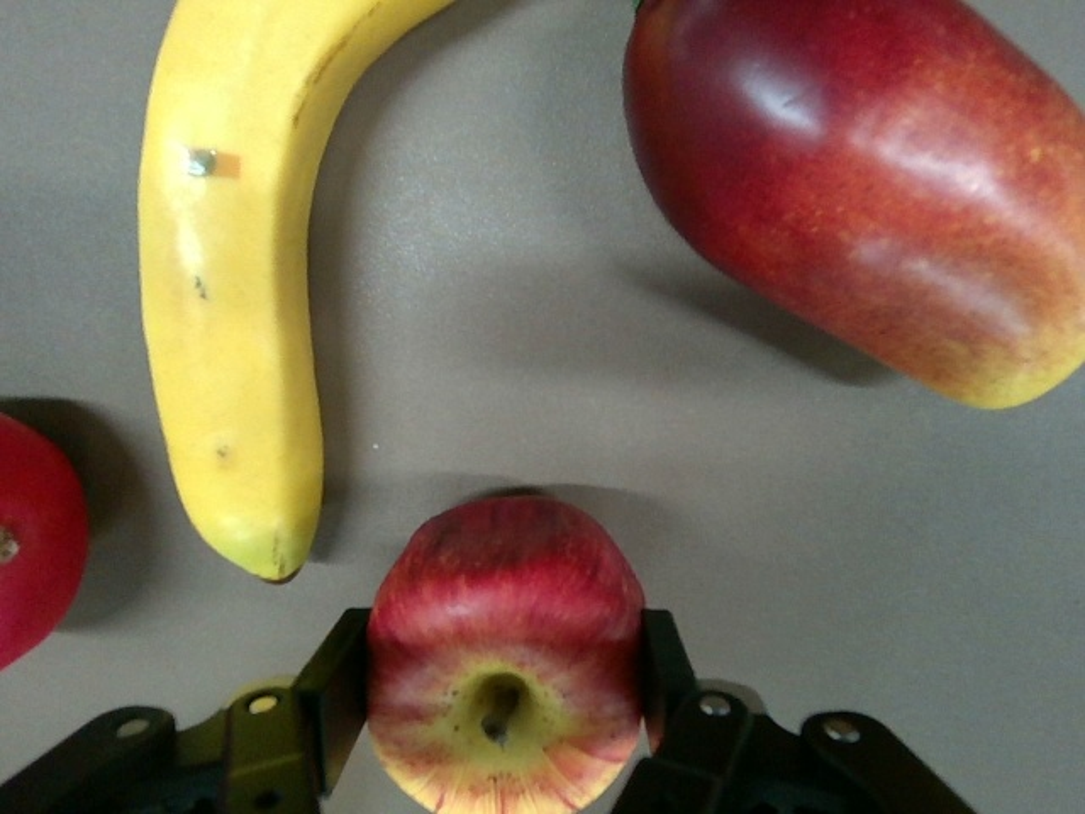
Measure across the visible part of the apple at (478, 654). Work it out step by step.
Physical size ≈ 5.7 cm
Opposite edges: (370, 654), (638, 654)
Size in pixels = 638 - 370 = 268 px
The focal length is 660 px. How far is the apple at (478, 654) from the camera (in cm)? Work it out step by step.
Depth = focal length * physical size / size in pixels = 660 * 5.7 / 268 = 14.0 cm
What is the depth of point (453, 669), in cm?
13.3
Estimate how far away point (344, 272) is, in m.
0.179
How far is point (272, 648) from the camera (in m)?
0.205
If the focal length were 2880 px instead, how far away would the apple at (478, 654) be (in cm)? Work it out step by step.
Depth = focal length * physical size / size in pixels = 2880 * 5.7 / 268 = 61.3 cm
